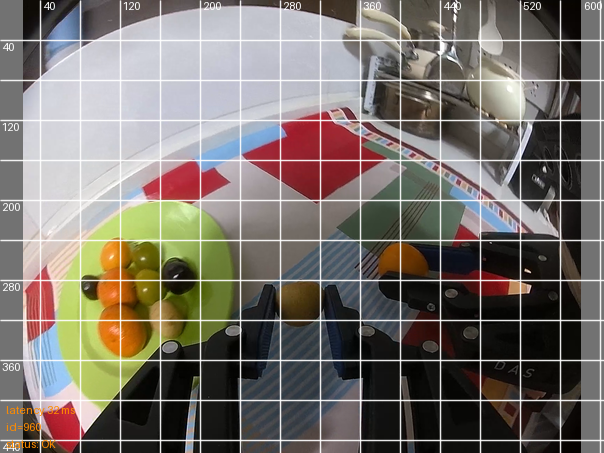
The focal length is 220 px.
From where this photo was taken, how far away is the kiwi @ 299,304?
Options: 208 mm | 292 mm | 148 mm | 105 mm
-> 105 mm
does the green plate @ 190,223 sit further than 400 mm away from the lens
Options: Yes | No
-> No
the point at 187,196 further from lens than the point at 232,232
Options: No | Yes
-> Yes
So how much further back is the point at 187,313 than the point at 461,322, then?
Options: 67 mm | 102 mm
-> 67 mm
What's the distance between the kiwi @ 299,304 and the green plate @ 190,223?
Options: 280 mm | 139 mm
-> 139 mm
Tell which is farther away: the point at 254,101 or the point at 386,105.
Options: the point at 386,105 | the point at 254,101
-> the point at 386,105
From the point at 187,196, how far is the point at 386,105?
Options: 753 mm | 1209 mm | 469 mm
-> 469 mm
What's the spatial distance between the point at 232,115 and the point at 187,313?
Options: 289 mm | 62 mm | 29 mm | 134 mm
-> 289 mm
